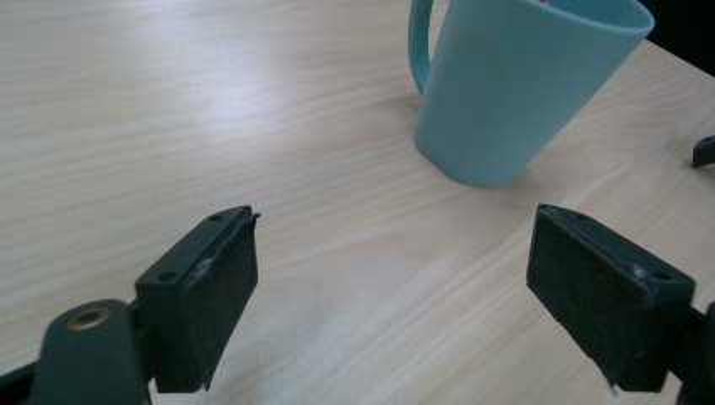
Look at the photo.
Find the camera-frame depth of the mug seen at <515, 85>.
16.2 cm
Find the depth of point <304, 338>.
14.1 cm
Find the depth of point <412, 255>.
17.7 cm
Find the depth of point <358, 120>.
23.5 cm
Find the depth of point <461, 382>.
14.3 cm
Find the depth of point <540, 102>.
16.7 cm
